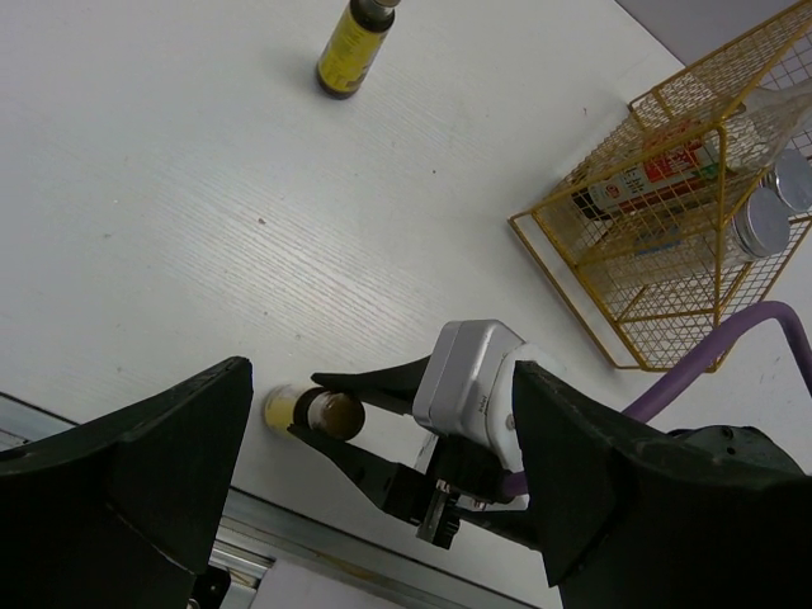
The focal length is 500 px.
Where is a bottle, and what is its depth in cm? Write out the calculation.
Position in the image: (364, 24)
Opposite edges: (334, 32), (376, 54)
Size in the image = sqrt((376 - 334)**2 + (54 - 32)**2) = 47 px
Actual size ~ 3.7 cm
Depth = focal length * actual size / size in the image = 500 * 3.7 / 47 = 39.4 cm
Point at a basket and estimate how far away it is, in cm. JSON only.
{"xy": [650, 259], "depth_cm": 45.7}
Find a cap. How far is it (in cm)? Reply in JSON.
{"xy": [759, 222], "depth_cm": 40.0}
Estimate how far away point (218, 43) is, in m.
0.43
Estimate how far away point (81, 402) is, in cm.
37.2
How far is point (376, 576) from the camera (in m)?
0.44
